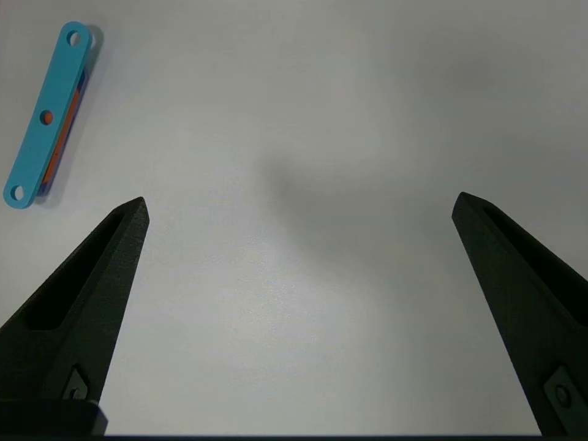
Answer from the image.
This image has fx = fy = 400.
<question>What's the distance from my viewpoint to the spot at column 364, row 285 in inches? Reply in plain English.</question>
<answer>8.8 in or so.</answer>
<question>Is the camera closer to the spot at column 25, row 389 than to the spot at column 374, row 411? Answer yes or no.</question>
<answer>yes</answer>
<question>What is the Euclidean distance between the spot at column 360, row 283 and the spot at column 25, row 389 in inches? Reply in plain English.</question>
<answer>Close to 7.2 in.</answer>
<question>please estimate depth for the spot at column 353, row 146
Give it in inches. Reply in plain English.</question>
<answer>That's 8.8 in.</answer>
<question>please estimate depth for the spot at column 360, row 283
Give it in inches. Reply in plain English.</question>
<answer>About 8.8 in.</answer>
